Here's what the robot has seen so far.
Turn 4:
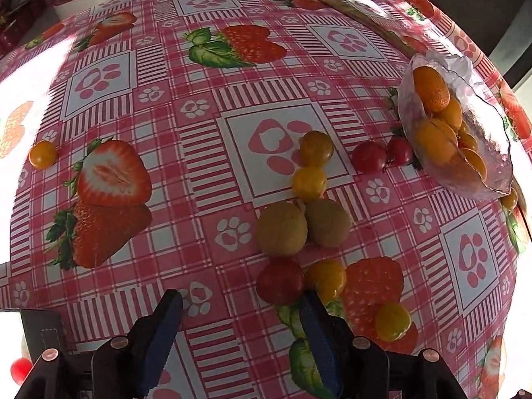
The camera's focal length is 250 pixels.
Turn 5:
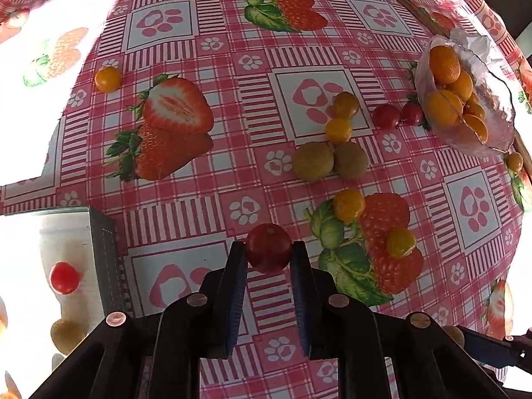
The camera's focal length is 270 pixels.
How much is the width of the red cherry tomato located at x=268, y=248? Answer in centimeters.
2.0 cm
